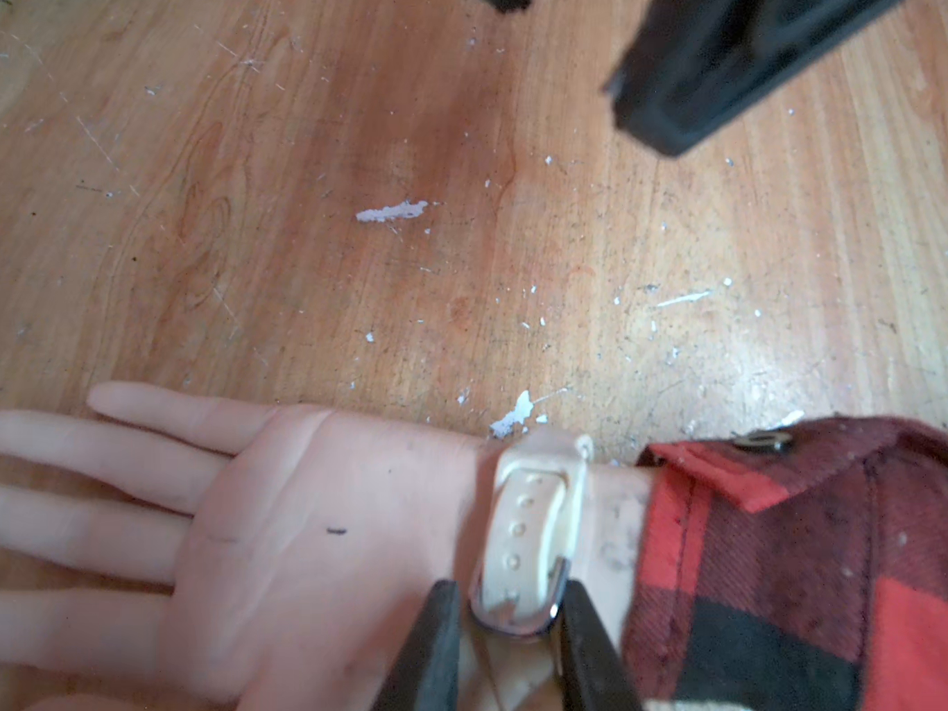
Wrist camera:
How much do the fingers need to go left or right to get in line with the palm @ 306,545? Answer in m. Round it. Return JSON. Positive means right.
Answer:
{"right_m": -0.05}
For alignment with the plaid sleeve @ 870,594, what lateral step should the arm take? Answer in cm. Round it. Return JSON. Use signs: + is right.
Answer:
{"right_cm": 7}
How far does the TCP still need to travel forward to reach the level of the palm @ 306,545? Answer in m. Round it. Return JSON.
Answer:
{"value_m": 0.02}
